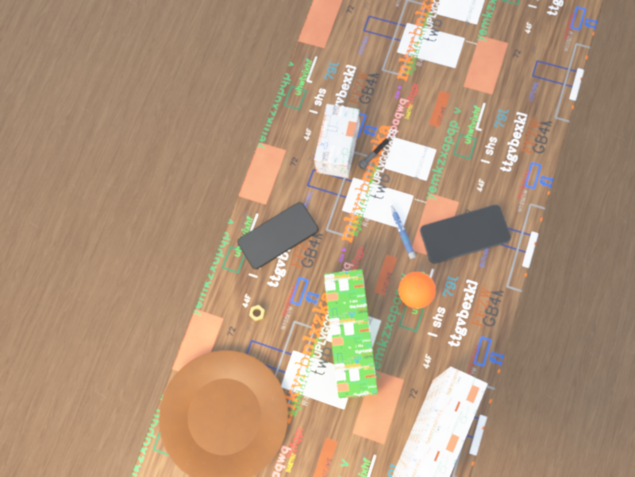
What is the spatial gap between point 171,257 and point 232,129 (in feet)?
1.405

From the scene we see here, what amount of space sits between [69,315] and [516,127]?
134.8 cm

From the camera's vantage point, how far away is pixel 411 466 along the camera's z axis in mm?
1002

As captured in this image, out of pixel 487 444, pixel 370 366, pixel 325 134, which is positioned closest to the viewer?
pixel 370 366

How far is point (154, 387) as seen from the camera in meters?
2.000

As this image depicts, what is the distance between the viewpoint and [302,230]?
1.402m

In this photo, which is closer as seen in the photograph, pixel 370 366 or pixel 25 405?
pixel 370 366

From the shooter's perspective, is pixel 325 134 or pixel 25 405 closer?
pixel 325 134

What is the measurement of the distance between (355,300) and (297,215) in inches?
8.72

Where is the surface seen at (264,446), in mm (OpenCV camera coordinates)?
(-95, 373, 1301)

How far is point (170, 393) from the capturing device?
1.334m

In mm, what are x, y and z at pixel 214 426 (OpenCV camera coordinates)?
(-188, 343, 1323)

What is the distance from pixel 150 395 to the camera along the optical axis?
6.546ft

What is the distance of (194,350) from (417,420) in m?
0.432

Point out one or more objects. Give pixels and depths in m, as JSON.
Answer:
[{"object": "phone", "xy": [278, 235], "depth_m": 1.403}, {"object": "box", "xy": [337, 141], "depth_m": 1.376}]

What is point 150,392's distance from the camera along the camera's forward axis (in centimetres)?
199.8

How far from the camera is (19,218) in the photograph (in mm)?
2156

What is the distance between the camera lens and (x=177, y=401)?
52.45 inches
